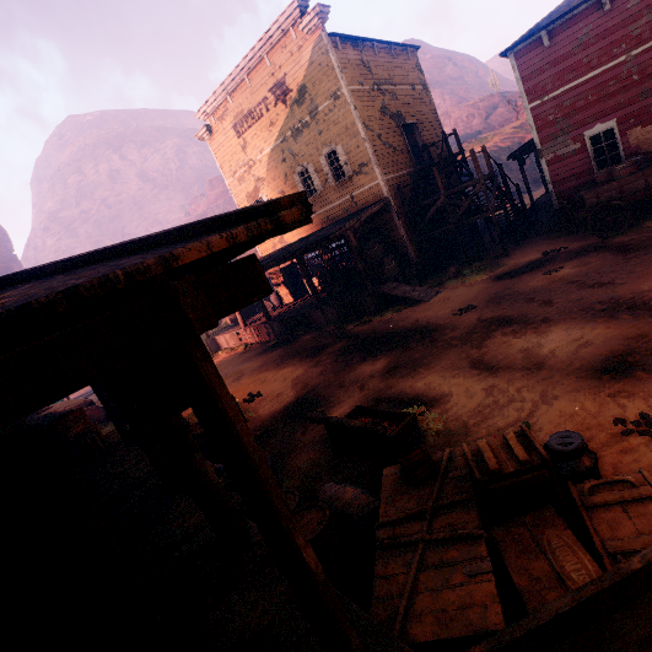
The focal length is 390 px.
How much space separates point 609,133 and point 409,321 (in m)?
17.9

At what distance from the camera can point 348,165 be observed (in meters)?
17.9

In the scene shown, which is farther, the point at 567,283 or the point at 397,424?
the point at 567,283

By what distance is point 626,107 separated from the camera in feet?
41.6

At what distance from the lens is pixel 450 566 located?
314 centimetres

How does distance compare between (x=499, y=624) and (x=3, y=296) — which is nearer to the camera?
(x=3, y=296)

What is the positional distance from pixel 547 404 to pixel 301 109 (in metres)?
17.4

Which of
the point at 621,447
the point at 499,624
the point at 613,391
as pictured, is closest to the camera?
the point at 499,624

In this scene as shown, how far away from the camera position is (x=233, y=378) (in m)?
16.2

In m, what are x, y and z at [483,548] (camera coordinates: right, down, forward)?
(1.27, 1.79, 3.15)

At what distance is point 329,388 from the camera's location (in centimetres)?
1047

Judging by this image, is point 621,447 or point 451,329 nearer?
point 621,447

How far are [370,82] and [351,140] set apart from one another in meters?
3.04

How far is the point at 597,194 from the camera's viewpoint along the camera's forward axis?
11996 mm

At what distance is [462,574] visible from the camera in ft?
9.95

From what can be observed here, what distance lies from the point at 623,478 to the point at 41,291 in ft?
14.4

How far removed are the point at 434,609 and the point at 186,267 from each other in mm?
2958

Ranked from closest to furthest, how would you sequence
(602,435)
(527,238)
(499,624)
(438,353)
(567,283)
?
1. (499,624)
2. (602,435)
3. (438,353)
4. (567,283)
5. (527,238)

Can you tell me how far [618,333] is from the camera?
6847mm

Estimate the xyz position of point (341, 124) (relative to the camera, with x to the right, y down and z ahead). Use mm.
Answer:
(732, -8956, 17261)

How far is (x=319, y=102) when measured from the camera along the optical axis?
17.5m

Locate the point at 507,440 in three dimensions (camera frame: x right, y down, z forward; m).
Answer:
(1.79, 1.12, 3.81)

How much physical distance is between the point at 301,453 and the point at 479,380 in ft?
12.3
